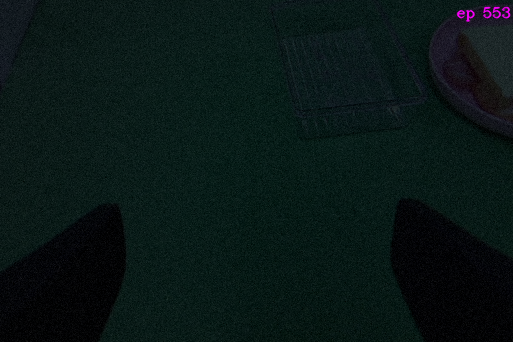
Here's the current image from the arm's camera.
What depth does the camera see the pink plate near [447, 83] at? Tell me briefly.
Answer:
Maybe 19.1 inches.
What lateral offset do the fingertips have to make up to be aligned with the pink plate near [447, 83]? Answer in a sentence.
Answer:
My estimate is 8.8 inches to the right.
